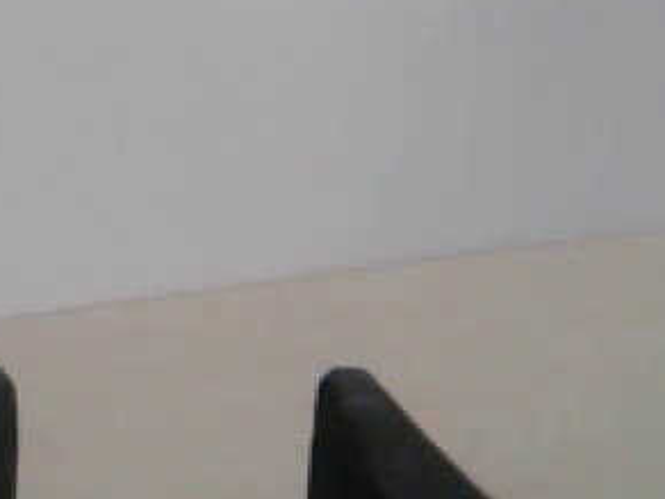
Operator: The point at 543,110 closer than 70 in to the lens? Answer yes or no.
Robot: Yes.
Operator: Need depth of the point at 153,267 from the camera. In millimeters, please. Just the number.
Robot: 721
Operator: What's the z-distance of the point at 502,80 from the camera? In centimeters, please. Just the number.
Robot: 71.8
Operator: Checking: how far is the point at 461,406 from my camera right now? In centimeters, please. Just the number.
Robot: 60.2
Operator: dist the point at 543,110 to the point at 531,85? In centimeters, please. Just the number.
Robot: 2.0
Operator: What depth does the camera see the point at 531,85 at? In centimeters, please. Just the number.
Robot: 72.4
